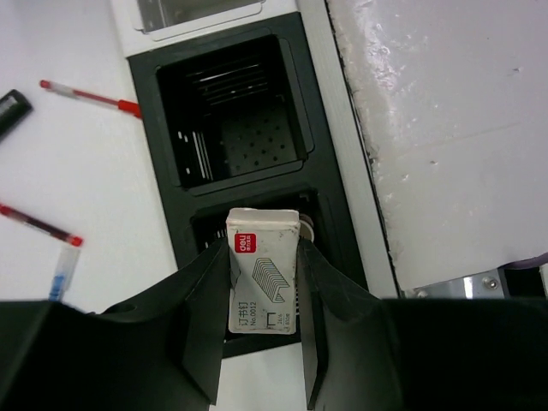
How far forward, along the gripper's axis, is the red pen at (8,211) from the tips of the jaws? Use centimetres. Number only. 13.0
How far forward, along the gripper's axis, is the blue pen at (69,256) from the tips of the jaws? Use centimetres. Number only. 9.6
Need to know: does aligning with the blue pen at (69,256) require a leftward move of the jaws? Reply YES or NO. YES.
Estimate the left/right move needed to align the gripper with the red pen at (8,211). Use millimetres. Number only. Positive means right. -261
